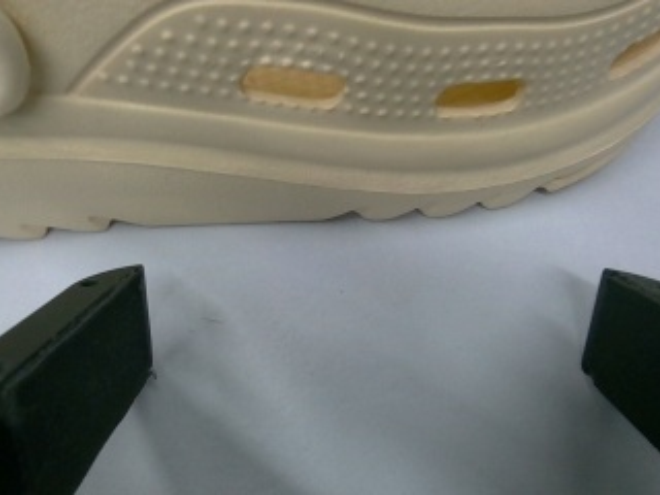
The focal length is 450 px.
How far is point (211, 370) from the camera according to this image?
99 millimetres

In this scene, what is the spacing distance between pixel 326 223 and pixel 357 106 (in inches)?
1.49

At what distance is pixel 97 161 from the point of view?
0.291 ft

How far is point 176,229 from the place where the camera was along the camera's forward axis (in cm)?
11.5

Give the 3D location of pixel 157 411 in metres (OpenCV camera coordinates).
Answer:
(-0.037, 0.035, 0.095)

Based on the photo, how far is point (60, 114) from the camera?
0.08 meters

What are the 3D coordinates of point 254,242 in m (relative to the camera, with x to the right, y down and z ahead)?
(-0.019, -0.001, 0.113)

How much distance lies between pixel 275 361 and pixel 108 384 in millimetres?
38

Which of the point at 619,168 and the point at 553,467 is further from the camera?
the point at 619,168

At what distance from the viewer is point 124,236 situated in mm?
114

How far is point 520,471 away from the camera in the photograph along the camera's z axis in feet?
0.29

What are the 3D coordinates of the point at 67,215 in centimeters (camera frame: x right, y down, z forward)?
(-6.1, -0.8, 10.3)

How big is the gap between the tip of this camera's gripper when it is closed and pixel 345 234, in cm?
1.0

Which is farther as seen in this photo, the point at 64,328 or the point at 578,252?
the point at 578,252

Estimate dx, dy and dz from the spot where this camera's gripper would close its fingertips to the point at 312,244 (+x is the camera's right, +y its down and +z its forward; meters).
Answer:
(-0.011, -0.007, 0.000)

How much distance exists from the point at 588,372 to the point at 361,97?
0.245 feet

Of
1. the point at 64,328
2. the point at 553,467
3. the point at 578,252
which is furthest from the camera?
the point at 578,252

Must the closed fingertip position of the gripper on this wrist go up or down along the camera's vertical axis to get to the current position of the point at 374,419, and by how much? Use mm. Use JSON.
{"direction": "down", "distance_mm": 30}

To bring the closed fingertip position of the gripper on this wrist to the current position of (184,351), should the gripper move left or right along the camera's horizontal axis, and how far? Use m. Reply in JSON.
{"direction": "left", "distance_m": 0.040}

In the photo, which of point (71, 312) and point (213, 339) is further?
point (213, 339)

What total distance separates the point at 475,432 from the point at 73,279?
0.322 ft

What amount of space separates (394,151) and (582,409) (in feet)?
0.22

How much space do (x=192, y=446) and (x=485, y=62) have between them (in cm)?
9.5

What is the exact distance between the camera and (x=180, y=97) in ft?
0.26

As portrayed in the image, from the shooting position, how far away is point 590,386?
3.80 inches

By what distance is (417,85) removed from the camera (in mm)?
82

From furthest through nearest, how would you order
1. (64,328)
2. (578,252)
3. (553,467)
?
(578,252)
(553,467)
(64,328)
